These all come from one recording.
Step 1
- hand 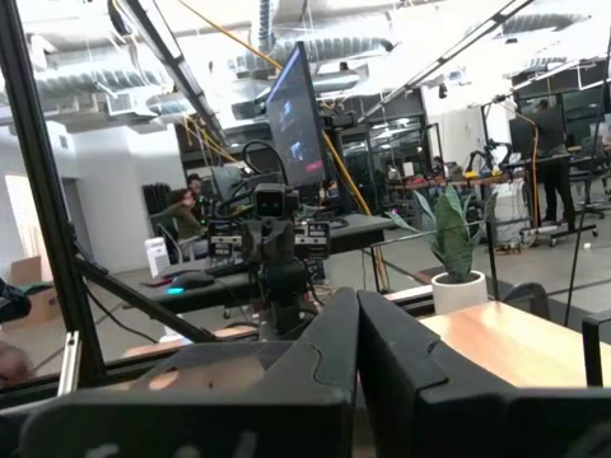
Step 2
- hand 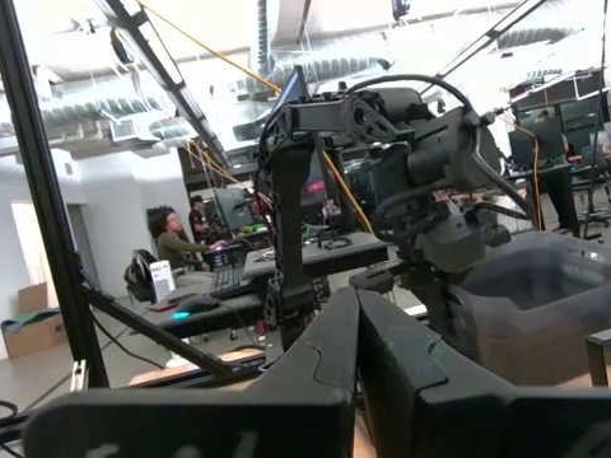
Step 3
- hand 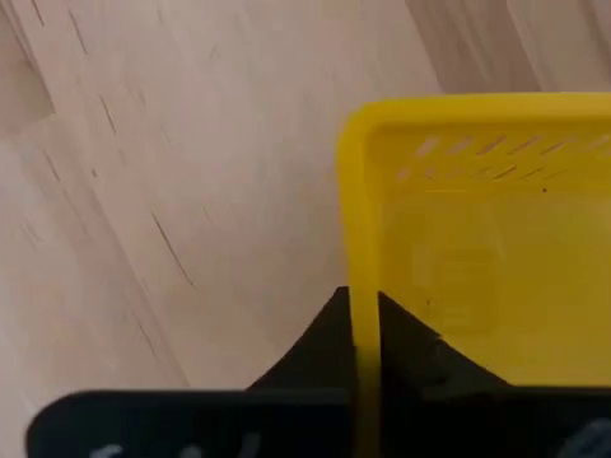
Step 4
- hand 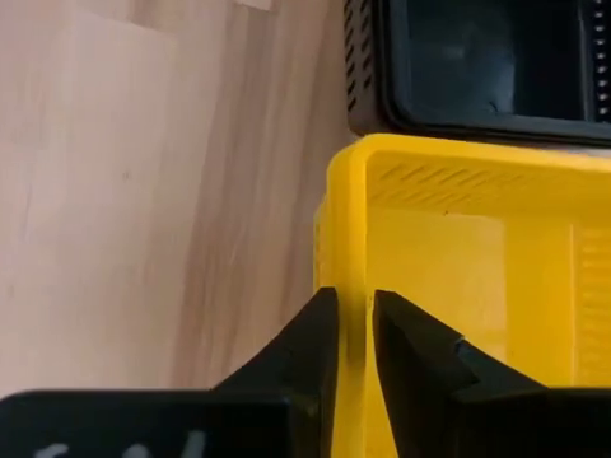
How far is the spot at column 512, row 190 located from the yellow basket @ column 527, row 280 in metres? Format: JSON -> {"result_m": 0.07}
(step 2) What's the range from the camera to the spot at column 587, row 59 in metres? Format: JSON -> {"result_m": 4.64}
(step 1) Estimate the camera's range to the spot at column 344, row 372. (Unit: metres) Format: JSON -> {"result_m": 0.06}
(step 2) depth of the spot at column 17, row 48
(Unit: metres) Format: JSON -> {"result_m": 0.74}
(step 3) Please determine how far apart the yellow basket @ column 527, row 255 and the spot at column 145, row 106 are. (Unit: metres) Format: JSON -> {"result_m": 0.13}
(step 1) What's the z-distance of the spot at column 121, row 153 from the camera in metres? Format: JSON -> {"result_m": 5.03}
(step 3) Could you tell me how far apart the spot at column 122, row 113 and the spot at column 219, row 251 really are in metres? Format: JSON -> {"result_m": 0.05}
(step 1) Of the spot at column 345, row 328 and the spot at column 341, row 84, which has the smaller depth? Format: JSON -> {"result": "spot at column 345, row 328"}
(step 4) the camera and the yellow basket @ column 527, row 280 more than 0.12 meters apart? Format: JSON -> {"result": true}
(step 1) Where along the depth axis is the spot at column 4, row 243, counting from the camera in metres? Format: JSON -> {"result_m": 4.63}
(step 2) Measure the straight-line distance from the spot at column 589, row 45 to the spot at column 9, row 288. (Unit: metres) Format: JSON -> {"result_m": 7.08}
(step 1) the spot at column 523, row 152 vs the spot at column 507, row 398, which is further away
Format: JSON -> {"result": "spot at column 523, row 152"}
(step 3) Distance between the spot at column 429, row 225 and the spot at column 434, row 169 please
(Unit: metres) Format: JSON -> {"result_m": 0.03}
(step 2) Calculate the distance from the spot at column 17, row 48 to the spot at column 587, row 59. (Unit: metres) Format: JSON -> {"result_m": 5.68}
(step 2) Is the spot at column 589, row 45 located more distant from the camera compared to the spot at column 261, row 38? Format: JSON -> {"result": true}
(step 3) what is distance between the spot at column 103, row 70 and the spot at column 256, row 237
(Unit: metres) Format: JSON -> {"result_m": 0.07}
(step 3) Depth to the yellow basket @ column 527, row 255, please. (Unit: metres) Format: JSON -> {"result_m": 0.13}
